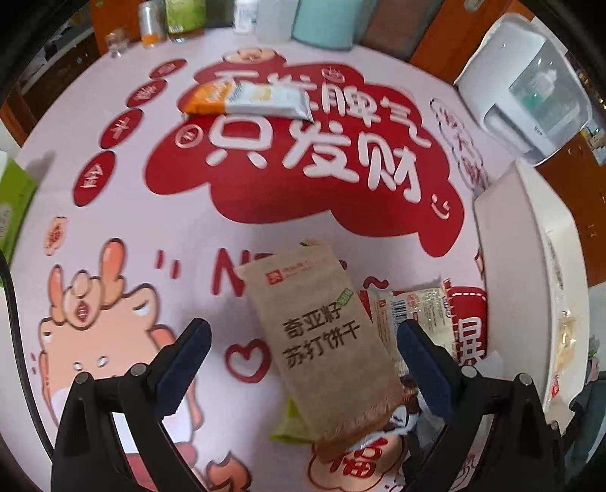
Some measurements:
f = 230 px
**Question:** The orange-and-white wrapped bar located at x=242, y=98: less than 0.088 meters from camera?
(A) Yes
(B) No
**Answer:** (B)

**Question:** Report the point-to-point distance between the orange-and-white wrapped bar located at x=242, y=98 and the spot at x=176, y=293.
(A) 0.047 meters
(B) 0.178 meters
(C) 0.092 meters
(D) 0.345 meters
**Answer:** (B)

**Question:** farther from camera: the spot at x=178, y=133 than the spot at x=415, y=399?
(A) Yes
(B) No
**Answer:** (A)

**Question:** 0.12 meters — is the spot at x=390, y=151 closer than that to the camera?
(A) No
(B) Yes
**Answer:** (A)

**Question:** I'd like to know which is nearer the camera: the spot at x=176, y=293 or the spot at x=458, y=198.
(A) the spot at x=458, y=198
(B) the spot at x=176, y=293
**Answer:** (B)

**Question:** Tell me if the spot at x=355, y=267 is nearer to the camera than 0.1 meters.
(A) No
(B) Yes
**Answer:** (A)

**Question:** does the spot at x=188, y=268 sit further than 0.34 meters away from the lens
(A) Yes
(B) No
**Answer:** (B)

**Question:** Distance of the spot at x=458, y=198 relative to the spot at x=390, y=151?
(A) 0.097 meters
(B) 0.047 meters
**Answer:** (A)

